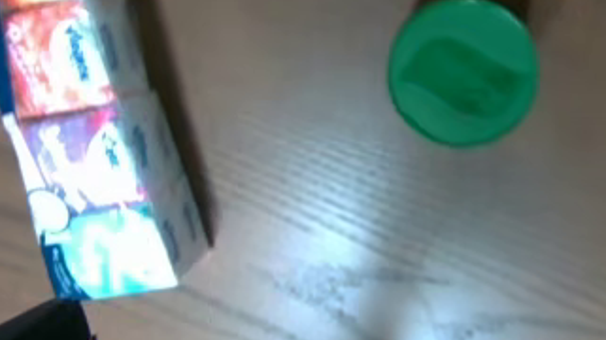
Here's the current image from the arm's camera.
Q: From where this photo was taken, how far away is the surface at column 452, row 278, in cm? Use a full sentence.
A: From where the picture was taken, the surface at column 452, row 278 is about 36.8 cm away.
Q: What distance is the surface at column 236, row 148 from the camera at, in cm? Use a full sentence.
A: The camera is separated from the surface at column 236, row 148 by 37.5 cm.
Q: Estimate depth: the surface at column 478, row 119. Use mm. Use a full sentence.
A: The distance from the camera to the surface at column 478, row 119 is 256 mm.
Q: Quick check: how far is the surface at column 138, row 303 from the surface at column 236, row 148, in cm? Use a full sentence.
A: distance from the surface at column 138, row 303 to the surface at column 236, row 148 is roughly 12.9 cm
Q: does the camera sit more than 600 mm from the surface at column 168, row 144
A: no
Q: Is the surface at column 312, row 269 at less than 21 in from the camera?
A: yes
